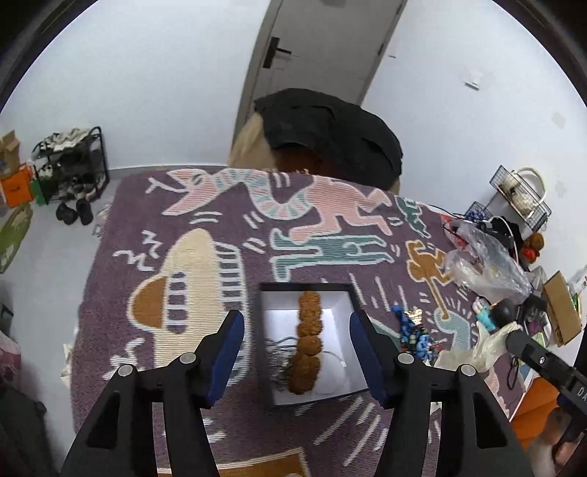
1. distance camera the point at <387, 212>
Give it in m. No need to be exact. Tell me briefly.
The point at <387, 212> sits 0.48 m from the camera.
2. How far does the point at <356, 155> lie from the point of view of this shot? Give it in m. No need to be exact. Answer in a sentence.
Looking through the camera, the point at <356, 155> is about 0.58 m away.
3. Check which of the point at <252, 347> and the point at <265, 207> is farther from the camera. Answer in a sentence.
Ranking the point at <252, 347> and the point at <265, 207> by depth, the farther comes out as the point at <265, 207>.
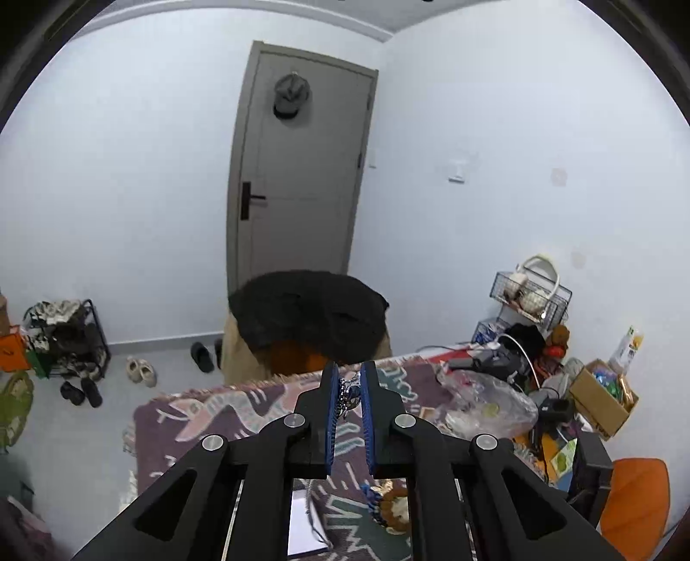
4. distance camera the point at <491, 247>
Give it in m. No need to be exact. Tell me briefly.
The point at <491, 247> sits 0.95 m from the camera.
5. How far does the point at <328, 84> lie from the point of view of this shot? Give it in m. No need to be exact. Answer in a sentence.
Looking through the camera, the point at <328, 84> is about 1.28 m away.
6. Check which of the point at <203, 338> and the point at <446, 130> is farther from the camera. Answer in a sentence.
Ranking the point at <203, 338> and the point at <446, 130> by depth, the farther comes out as the point at <203, 338>.
